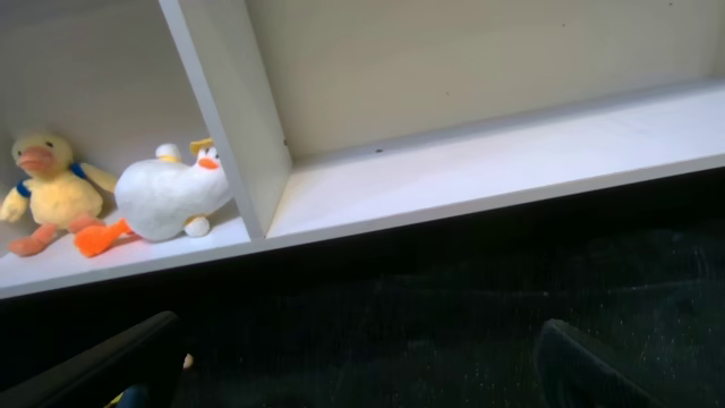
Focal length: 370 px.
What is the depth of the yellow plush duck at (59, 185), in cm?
43.0
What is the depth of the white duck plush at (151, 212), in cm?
34.7
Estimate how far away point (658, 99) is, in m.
0.426
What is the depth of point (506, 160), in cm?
36.2
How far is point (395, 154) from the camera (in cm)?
43.4
